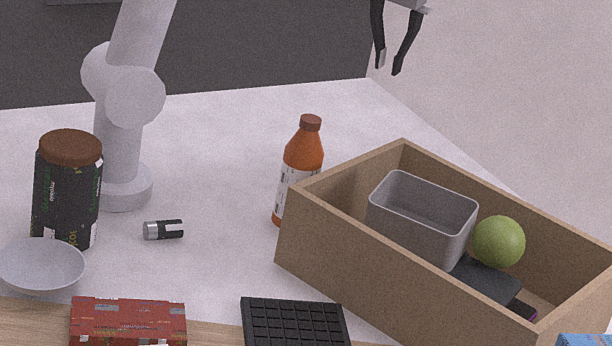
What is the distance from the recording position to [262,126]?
180.5 cm

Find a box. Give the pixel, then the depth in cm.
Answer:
(126, 322), 125.3 cm

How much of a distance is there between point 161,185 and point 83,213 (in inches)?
9.17

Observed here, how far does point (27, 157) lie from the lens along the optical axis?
5.188 ft

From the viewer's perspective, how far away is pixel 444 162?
5.061ft

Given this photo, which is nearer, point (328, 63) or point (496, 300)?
point (496, 300)

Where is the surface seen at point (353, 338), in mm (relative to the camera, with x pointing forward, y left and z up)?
(1344, -60, -207)

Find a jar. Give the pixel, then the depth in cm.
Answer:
(67,187), 133.0 cm

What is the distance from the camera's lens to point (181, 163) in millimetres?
1646

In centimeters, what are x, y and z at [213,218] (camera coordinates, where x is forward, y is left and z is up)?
(152.7, 13.1, -6.5)

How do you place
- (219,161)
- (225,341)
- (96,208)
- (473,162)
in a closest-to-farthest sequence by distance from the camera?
(225,341)
(96,208)
(219,161)
(473,162)

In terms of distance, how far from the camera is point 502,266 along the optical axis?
4.608 feet

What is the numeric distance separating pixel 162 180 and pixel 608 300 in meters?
0.654

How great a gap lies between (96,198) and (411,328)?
43.0 centimetres

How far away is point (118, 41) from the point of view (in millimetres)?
1406

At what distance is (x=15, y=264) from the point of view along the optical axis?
1.333m

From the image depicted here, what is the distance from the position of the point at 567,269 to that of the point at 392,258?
0.928 feet

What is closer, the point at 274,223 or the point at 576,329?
the point at 576,329

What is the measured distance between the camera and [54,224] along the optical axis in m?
1.356
